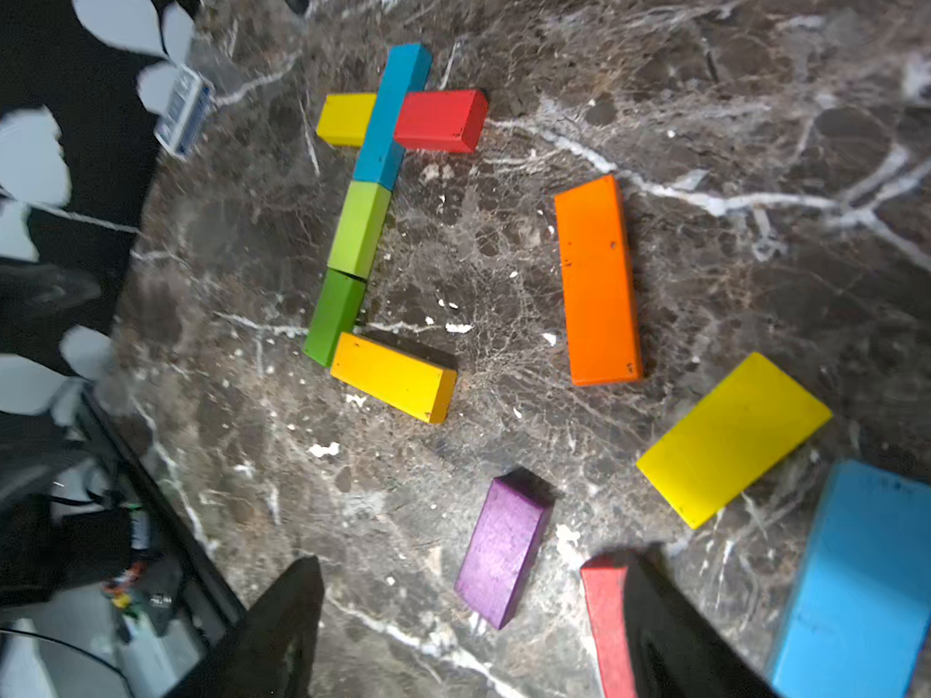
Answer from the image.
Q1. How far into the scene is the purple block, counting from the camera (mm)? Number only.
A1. 195

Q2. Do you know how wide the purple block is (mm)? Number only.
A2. 31

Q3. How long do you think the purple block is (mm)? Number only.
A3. 58

